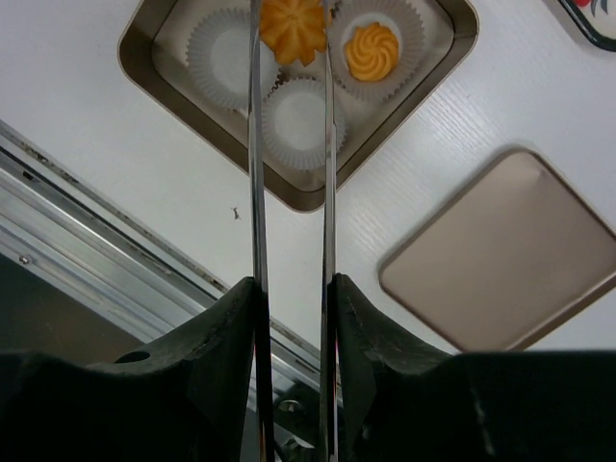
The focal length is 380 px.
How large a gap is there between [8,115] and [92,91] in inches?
3.34

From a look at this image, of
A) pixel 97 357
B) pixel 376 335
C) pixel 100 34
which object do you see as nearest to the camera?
pixel 376 335

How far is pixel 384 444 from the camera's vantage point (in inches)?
2.31

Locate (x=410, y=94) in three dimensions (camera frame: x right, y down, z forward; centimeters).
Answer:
(8.3, -11.5, 31.3)

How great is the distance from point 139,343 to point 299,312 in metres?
0.194

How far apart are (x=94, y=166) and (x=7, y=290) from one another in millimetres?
191

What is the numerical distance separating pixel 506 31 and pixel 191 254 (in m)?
0.341

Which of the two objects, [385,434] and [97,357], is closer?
[385,434]

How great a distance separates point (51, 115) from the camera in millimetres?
333

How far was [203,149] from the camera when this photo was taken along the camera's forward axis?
0.341 metres

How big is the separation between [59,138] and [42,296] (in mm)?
186

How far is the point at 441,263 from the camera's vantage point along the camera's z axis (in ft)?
1.231

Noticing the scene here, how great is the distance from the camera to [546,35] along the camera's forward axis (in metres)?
0.289

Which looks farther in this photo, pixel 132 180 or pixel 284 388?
pixel 284 388

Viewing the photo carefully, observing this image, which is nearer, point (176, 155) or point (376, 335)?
point (376, 335)

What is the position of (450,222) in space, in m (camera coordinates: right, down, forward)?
(0.132, -0.010, 0.355)

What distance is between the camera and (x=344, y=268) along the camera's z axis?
38.6 centimetres

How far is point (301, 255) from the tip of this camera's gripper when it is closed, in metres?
0.234

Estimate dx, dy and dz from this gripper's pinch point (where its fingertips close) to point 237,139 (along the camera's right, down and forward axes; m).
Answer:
(-0.058, -0.102, 0.182)

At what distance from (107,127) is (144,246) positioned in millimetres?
122

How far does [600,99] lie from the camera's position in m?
0.306

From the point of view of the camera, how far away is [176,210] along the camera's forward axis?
36.9 centimetres

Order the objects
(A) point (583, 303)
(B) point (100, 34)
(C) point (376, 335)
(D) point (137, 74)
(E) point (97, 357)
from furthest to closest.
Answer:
(E) point (97, 357)
(A) point (583, 303)
(B) point (100, 34)
(D) point (137, 74)
(C) point (376, 335)

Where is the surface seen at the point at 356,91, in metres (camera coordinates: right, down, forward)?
(0.037, -0.111, 0.297)

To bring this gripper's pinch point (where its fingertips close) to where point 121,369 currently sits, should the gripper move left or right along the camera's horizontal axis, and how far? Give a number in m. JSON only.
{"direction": "left", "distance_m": 0.024}

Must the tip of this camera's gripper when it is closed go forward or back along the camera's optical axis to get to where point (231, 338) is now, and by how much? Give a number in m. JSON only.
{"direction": "back", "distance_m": 0.060}

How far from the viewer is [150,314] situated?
0.421 meters
